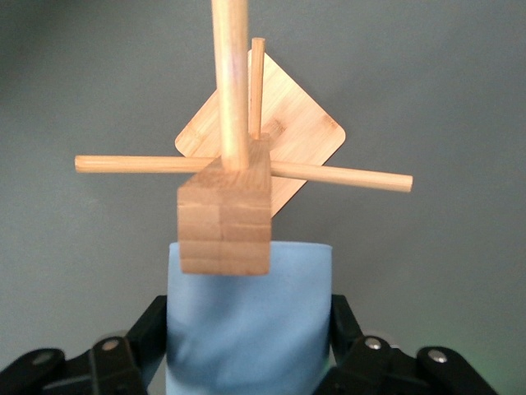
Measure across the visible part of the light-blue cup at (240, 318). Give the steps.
Physical size ≈ 6.6 cm
Edges: (167, 318), (329, 318)
Size in pixels = 329 − 167 = 162 px
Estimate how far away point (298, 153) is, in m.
0.41
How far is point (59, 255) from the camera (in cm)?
45.4
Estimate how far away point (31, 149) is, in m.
0.42
